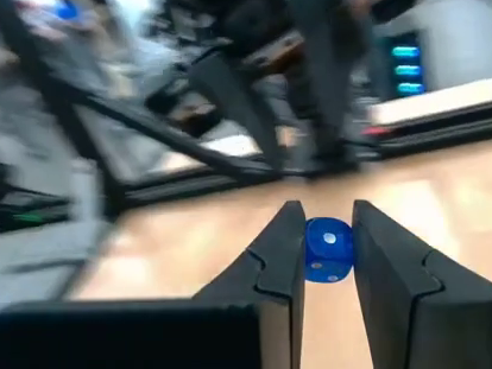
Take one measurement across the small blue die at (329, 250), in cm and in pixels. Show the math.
Actual size ~ 1.7 cm
Edge pixels: (329, 217), (329, 282)
Apparent size = 282 - 217 = 65 px
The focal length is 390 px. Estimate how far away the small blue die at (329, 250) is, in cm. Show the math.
Distance from the camera = focal length * actual size / apparent size = 390 * 1.7 / 65 = 10.2 cm
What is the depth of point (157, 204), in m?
0.628
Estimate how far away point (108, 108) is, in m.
0.543
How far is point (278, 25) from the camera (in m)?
0.215
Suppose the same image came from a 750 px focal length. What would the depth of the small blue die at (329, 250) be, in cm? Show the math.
Distance from the camera = focal length * actual size / apparent size = 750 * 1.7 / 65 = 19.6 cm
